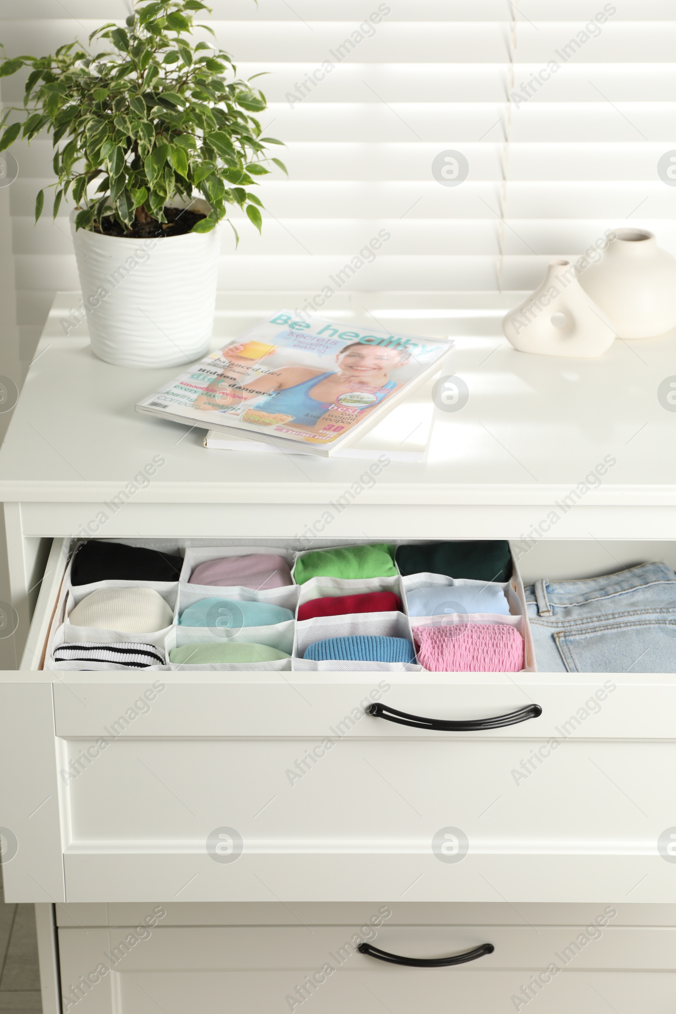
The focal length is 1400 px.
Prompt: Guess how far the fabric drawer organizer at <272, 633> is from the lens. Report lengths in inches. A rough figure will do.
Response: Roughly 43 inches.

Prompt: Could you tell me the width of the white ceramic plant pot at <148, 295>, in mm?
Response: Roughly 148 millimeters.

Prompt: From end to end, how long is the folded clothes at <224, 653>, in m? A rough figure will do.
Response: Roughly 0.09 meters.

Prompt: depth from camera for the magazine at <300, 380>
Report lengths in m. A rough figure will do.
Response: Roughly 1.15 meters.

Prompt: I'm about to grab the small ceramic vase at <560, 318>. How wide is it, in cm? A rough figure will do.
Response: Roughly 9 centimeters.

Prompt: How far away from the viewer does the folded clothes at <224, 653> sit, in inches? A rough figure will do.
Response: Roughly 42 inches.

